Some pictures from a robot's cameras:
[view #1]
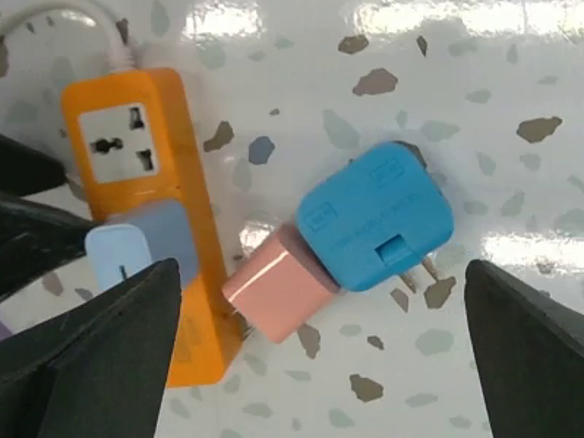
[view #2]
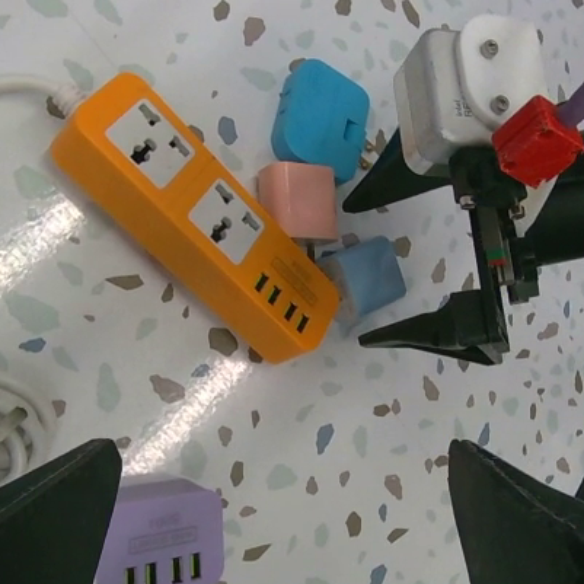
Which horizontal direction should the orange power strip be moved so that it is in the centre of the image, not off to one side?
Right.
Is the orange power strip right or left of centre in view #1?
Left.
